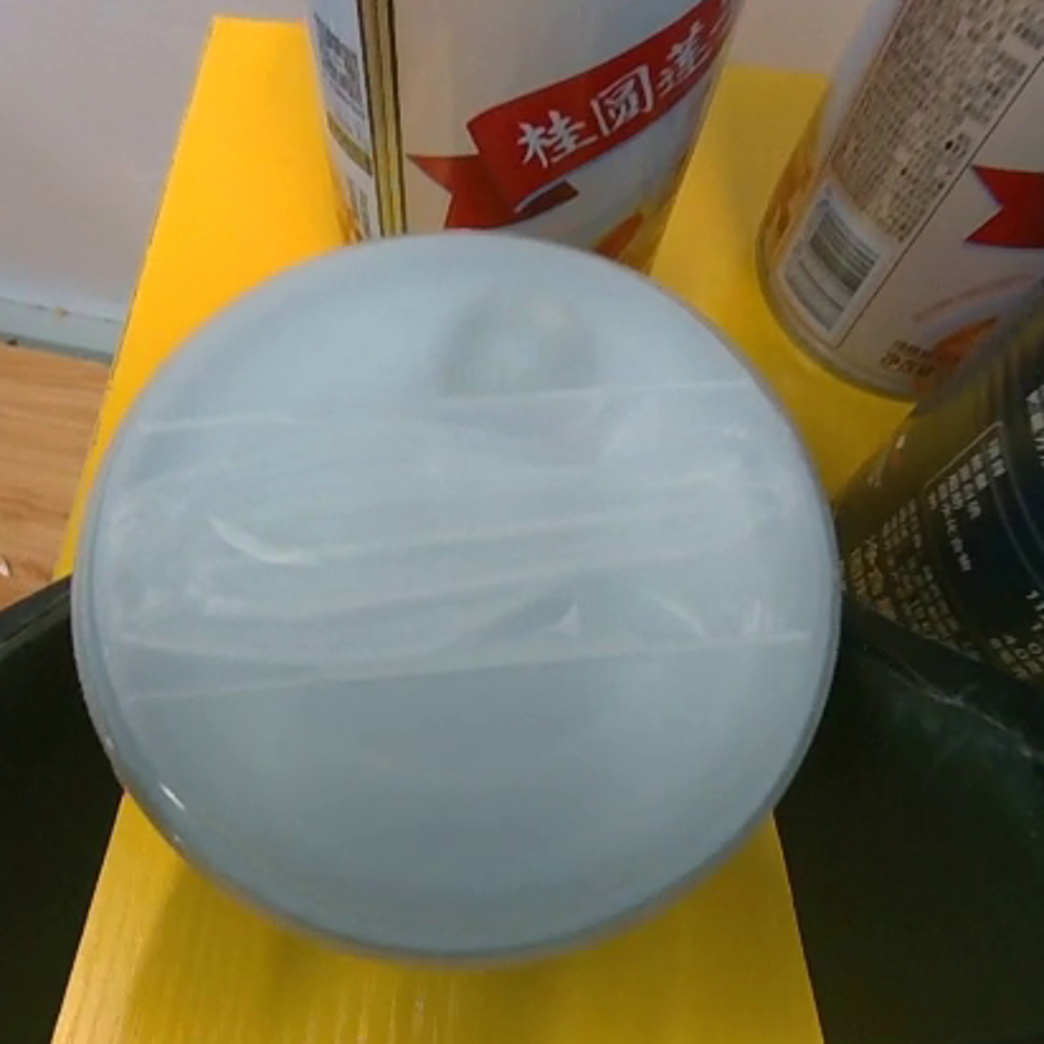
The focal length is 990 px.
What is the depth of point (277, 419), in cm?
9.4
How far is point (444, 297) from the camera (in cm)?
10.1
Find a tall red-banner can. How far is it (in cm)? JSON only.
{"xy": [525, 3], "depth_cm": 11.3}
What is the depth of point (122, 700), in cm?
8.4
